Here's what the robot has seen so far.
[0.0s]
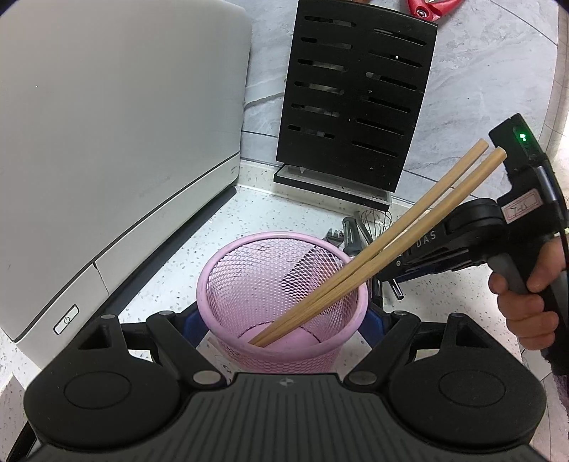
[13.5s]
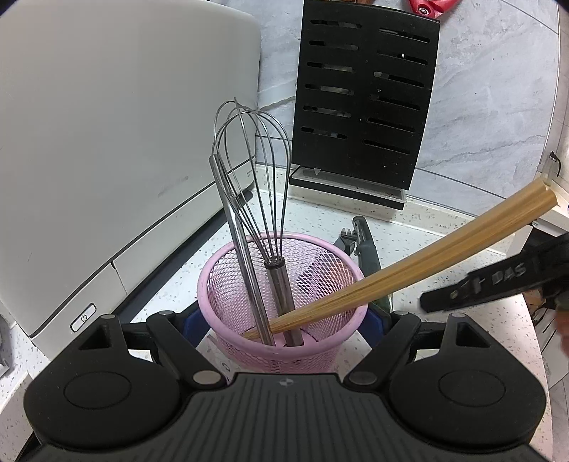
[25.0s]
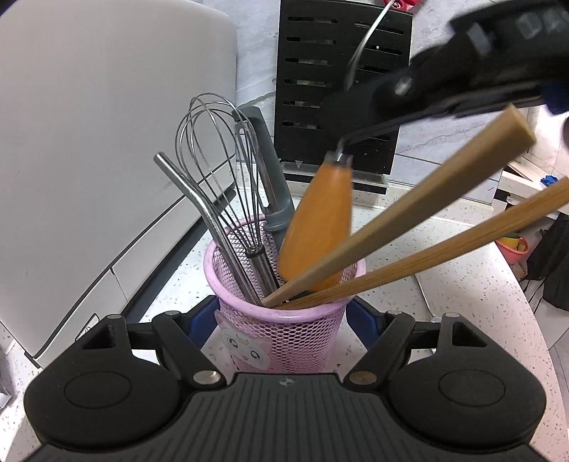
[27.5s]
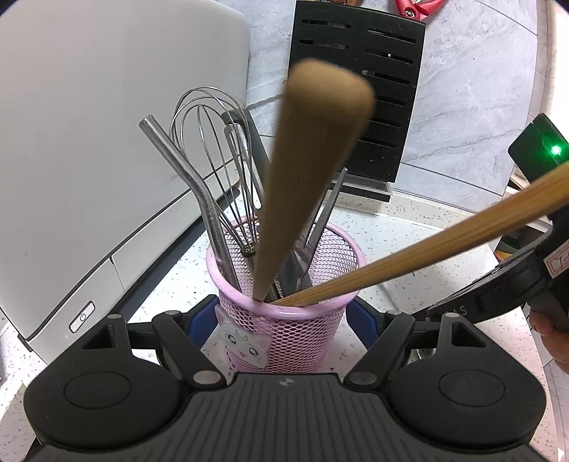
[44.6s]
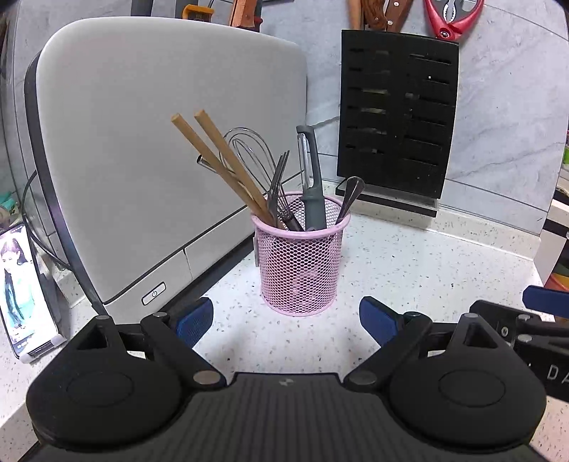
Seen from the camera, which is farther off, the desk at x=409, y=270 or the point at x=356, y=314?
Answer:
The desk at x=409, y=270.
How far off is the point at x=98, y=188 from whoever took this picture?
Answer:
Approx. 14.7 centimeters.
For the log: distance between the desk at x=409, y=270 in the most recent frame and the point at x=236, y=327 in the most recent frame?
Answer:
Approx. 21.9 centimeters.
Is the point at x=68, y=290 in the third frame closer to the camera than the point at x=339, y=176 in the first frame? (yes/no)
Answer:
Yes.
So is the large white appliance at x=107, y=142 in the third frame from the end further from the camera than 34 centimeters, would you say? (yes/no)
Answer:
No.
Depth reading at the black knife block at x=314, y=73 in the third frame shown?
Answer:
Approx. 27.4 centimeters.
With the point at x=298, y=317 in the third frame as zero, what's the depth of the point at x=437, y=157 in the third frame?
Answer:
Approx. 24.6 centimeters.
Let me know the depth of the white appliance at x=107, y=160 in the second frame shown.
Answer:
Approx. 15.1 centimeters.
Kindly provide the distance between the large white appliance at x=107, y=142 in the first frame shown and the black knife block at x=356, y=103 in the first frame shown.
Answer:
Approx. 25.5 centimeters.
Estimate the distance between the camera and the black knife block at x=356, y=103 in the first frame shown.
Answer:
Approx. 26.8 centimeters.
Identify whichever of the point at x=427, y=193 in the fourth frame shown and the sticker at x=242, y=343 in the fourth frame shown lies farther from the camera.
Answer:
The point at x=427, y=193 in the fourth frame shown.
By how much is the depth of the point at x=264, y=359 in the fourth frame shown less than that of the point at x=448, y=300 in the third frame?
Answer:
12.3 centimeters.
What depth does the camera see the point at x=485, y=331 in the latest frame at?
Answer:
Approx. 7.0 centimeters.
